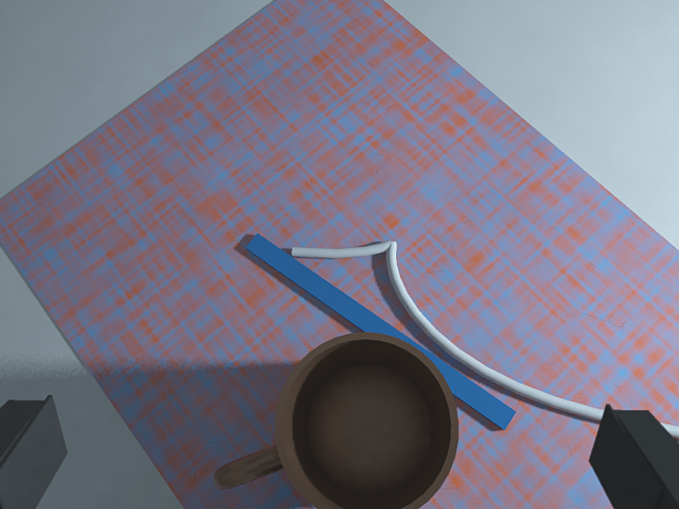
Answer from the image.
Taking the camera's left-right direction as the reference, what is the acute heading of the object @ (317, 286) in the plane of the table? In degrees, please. 36
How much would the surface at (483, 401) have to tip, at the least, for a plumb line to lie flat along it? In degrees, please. 90
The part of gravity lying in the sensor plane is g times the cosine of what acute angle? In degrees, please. 71
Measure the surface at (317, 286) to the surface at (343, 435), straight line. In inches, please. 3
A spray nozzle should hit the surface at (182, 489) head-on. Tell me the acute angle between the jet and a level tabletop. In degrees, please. 90
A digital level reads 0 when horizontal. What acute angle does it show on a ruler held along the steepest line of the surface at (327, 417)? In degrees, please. 0
